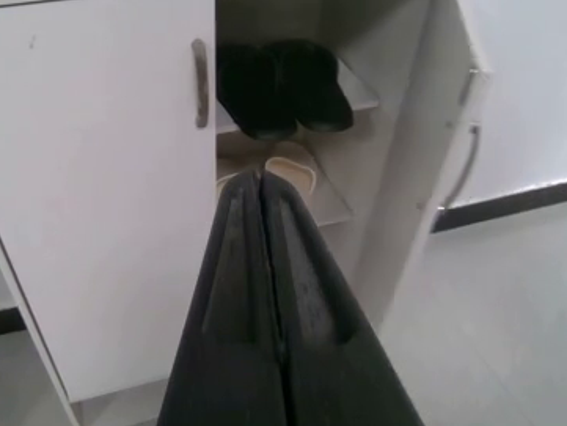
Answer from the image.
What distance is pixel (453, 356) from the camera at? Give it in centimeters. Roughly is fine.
It's about 107 centimeters away.
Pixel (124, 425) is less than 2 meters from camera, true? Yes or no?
yes
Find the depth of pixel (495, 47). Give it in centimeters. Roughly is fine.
99 centimeters, roughly.
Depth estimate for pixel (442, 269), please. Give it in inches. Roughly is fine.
Pixel (442, 269) sits about 47 inches away.
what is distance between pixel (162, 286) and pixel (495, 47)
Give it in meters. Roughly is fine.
My estimate is 0.74 meters.
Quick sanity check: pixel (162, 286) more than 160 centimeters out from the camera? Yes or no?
no
